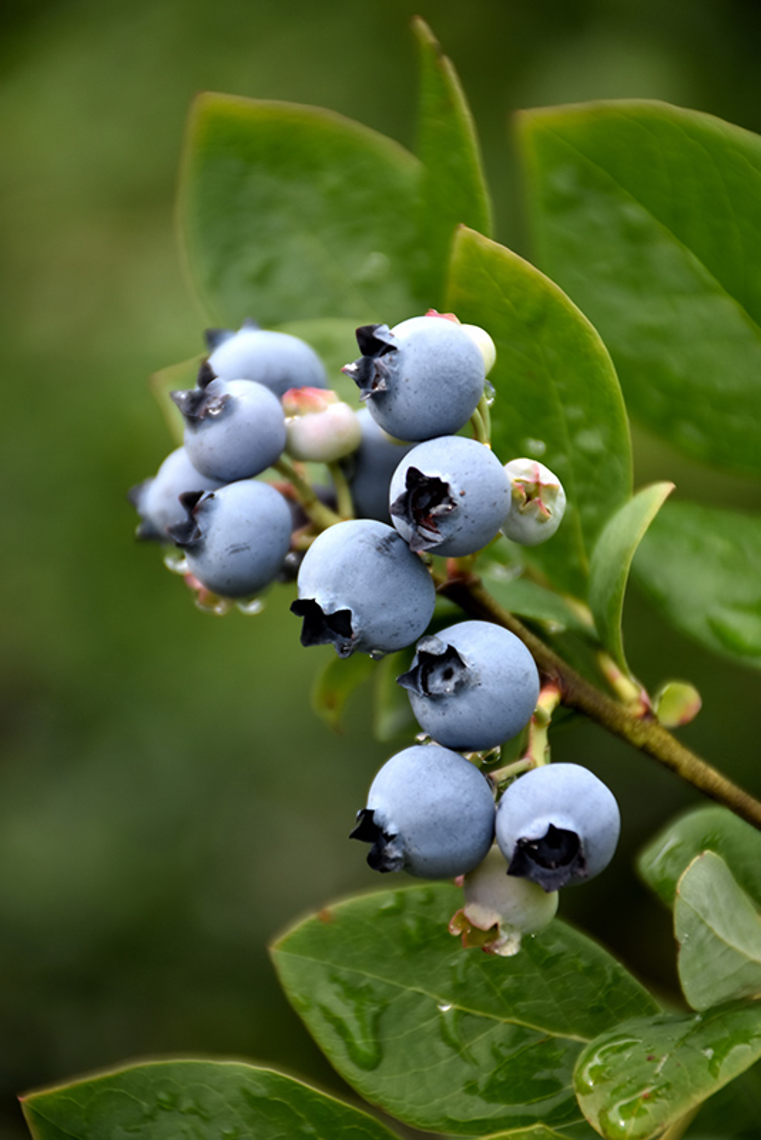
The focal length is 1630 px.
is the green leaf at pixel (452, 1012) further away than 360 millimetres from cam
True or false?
false
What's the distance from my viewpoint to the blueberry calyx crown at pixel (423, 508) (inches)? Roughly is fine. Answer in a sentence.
The camera sees the blueberry calyx crown at pixel (423, 508) at a depth of 7 inches.
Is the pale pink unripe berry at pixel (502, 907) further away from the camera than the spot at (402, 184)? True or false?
false
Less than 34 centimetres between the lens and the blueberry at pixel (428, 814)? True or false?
true
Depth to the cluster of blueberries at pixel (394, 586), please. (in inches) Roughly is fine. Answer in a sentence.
The cluster of blueberries at pixel (394, 586) has a depth from the camera of 7 inches.
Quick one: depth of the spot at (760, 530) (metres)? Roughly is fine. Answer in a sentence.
Relative to the camera, the spot at (760, 530) sits at a depth of 0.22 metres.
